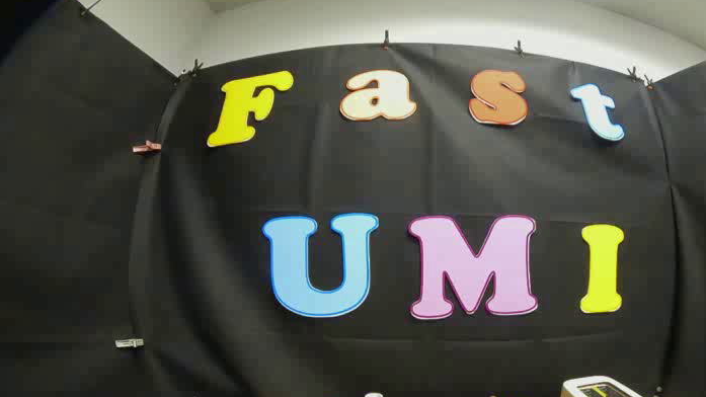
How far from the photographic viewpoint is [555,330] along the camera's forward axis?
2.355ft

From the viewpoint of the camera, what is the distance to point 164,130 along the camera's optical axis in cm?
119.5

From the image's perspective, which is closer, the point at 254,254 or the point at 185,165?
the point at 254,254

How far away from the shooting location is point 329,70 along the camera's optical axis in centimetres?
113.0

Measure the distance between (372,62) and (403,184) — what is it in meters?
0.568

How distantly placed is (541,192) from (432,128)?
1.328ft

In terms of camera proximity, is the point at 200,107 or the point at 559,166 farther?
the point at 200,107

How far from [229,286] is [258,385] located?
1.173 feet

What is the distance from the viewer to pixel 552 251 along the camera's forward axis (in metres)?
0.791

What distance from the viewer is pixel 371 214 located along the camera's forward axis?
0.925 metres

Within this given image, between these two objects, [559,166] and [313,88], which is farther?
[313,88]

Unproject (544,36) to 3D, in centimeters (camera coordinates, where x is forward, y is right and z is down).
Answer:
(107.8, 74.9, -86.0)

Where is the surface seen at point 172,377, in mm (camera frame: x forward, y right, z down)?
(839, -671, 631)

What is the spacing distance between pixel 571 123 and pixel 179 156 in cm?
140.4

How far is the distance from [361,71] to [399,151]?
1.329 ft

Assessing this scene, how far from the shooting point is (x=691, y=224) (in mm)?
643

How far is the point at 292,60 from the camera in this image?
118.7cm

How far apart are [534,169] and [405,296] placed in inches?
22.99

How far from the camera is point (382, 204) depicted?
3.058 ft

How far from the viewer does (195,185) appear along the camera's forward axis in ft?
3.467

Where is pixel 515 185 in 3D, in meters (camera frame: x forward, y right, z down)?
(0.873, 0.470, -0.058)
